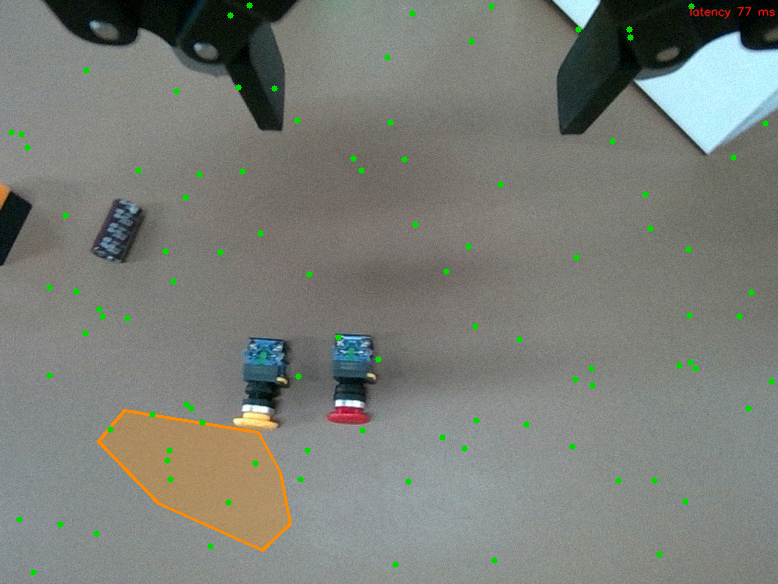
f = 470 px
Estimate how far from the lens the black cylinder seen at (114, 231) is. 477 millimetres
